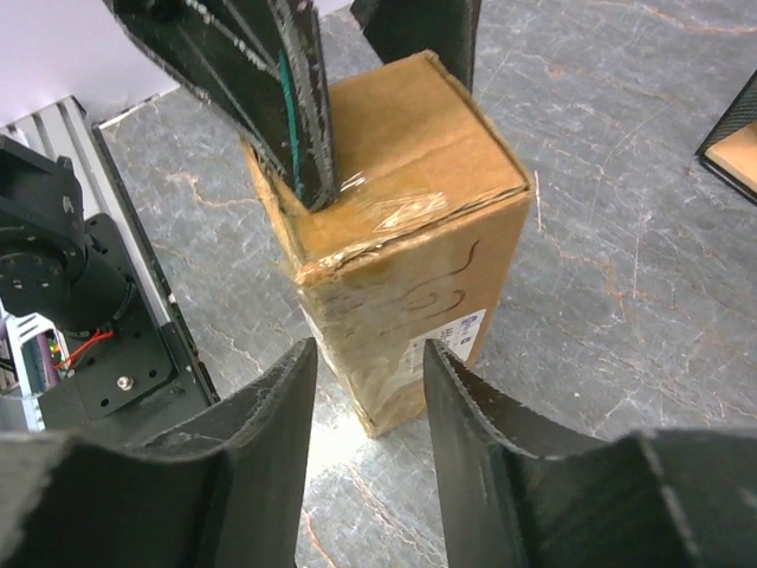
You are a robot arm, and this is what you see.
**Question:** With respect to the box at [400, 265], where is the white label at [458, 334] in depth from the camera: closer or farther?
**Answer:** Farther.

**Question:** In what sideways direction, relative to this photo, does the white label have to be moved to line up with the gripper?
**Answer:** Left.

